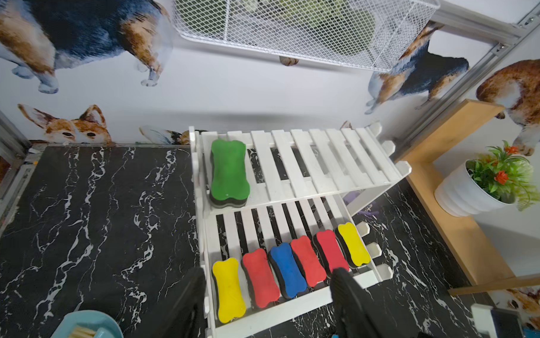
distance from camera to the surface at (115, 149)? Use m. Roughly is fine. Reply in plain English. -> From where the picture was taken, the surface at (115, 149) is about 0.51 meters away.
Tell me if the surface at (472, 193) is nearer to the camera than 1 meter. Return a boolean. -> True
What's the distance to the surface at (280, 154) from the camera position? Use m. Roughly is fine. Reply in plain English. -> From the viewpoint of this photo, the surface at (280, 154) is 0.27 meters away.
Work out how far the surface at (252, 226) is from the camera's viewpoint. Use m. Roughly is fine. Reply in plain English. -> The depth of the surface at (252, 226) is 0.35 meters.
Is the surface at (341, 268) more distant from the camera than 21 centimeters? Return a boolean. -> False
